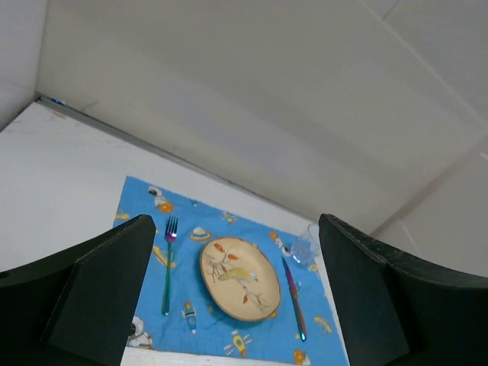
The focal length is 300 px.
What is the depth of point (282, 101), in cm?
76.6
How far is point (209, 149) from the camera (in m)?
0.838
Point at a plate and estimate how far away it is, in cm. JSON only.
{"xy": [239, 274], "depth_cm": 64.7}
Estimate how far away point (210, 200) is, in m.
0.782
